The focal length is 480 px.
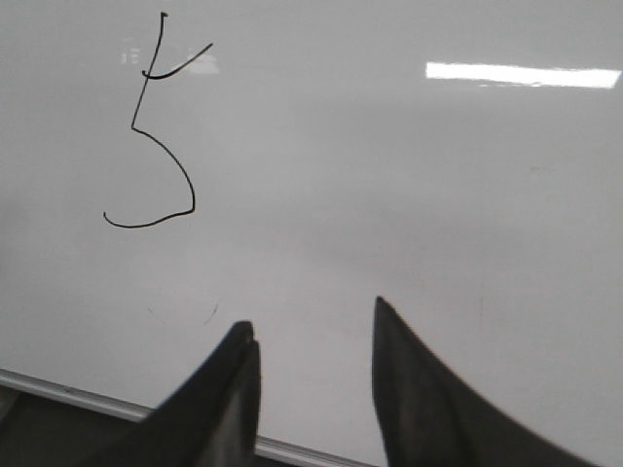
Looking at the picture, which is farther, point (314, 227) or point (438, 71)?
point (314, 227)

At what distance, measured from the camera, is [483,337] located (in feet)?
1.088

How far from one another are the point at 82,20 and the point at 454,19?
26.8cm

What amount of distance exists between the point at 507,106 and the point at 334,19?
121 millimetres

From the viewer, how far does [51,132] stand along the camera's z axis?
396 millimetres

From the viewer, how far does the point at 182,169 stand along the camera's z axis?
36.9 cm

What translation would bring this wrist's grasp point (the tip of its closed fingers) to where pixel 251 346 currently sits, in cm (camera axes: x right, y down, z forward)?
(-1.5, -0.6, -1.7)

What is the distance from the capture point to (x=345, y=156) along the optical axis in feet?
1.080

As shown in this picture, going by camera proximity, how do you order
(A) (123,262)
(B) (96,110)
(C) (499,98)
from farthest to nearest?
(A) (123,262) → (B) (96,110) → (C) (499,98)

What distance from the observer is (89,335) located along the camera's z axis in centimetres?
43.8

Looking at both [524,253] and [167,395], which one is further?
[167,395]

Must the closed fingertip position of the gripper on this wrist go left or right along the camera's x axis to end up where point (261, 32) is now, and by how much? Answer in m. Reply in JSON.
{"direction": "left", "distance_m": 0.035}

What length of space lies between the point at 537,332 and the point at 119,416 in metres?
0.368

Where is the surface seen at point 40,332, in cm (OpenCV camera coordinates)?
(-25.3, 10.4, 45.6)

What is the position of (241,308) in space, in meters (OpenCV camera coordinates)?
(-0.054, 0.069, 0.384)

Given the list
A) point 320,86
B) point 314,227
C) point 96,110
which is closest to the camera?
point 320,86

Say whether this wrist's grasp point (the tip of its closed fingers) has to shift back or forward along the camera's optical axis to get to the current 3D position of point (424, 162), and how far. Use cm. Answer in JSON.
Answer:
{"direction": "forward", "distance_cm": 19.8}

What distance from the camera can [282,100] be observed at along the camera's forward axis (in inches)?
13.10

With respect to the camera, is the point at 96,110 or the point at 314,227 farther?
the point at 96,110

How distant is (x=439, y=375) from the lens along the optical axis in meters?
0.085

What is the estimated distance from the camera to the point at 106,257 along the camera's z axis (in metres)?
0.411

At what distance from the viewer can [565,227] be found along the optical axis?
29.9 centimetres

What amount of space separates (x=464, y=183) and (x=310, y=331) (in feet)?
0.525

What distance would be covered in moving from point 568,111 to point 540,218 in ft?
0.215

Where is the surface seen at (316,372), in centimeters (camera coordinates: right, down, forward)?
(0.6, 11.8, 37.8)

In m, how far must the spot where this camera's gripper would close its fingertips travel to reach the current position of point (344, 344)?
0.257

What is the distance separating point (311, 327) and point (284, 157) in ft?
0.433
